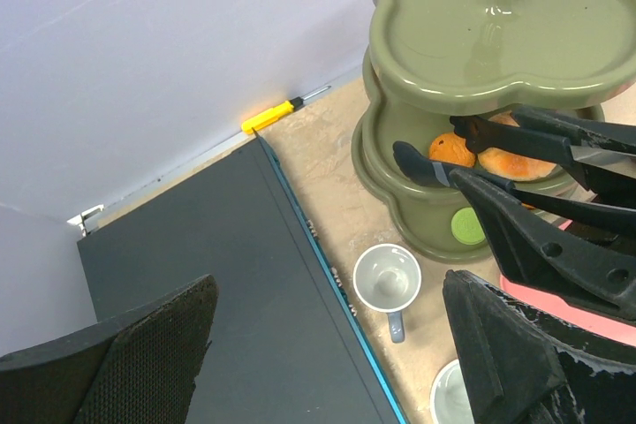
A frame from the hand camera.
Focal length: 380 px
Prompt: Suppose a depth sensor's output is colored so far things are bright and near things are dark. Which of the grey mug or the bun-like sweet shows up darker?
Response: the bun-like sweet

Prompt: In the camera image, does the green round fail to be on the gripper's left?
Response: yes

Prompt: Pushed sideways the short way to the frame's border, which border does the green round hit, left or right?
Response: right

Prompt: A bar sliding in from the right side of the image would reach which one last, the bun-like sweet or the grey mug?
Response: the grey mug

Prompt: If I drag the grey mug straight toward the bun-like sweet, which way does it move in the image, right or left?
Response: right

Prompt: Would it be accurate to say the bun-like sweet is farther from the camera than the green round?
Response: no

